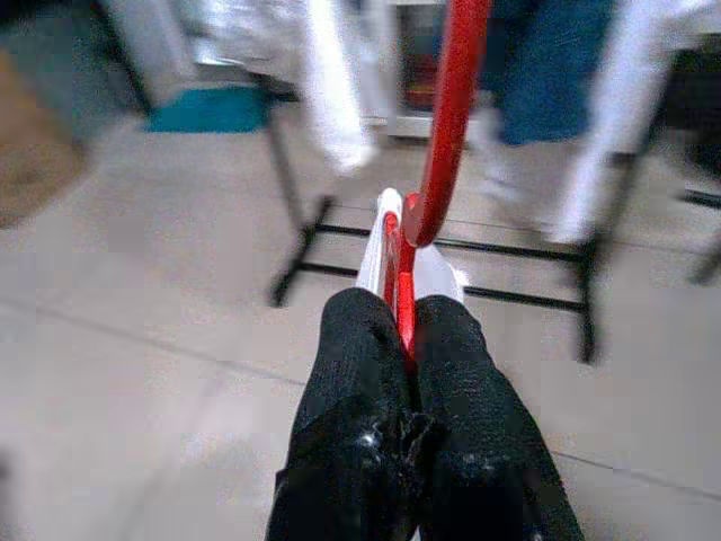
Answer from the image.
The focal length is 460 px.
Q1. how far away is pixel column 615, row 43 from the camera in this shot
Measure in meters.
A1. Approximately 0.551 m

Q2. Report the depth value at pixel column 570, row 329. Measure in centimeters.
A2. Approximately 88.9 cm

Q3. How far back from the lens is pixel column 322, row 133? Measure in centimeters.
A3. Approximately 65.6 cm

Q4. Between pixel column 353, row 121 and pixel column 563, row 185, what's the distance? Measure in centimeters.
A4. Approximately 34.5 cm

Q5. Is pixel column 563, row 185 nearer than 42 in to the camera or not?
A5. Yes

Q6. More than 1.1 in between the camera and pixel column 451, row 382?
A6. Yes

